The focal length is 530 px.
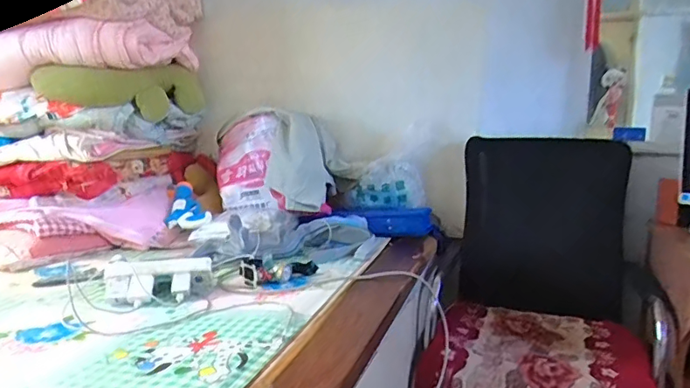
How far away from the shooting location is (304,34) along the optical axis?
6.108 feet

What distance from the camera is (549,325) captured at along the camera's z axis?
1.403 m

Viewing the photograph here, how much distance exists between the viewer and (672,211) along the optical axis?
139.1cm

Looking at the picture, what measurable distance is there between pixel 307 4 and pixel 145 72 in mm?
595

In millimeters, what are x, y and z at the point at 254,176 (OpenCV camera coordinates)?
(-281, -53, 1634)

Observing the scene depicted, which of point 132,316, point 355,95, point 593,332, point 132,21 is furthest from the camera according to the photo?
point 355,95

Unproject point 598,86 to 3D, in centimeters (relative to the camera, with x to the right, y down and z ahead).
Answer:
(75.9, -32.0, 157.2)

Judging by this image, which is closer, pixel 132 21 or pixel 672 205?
pixel 672 205

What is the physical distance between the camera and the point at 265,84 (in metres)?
2.027

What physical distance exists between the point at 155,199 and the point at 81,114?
33.7 centimetres

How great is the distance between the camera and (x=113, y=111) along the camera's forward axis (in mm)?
1568

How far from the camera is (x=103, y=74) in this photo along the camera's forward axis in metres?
1.537

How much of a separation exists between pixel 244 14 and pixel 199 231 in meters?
0.864

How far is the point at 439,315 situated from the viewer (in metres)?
1.229

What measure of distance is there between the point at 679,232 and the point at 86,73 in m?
1.703

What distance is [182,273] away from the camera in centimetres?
114.9

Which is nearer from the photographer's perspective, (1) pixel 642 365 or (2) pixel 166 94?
(1) pixel 642 365

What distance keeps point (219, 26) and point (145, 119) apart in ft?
1.857

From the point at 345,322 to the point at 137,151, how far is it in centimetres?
104.9

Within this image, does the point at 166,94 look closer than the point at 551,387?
No

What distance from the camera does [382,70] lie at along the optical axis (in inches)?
69.23

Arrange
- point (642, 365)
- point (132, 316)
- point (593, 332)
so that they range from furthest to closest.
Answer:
1. point (593, 332)
2. point (642, 365)
3. point (132, 316)

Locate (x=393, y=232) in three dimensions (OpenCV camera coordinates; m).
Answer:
(0.147, 0.115, 1.594)
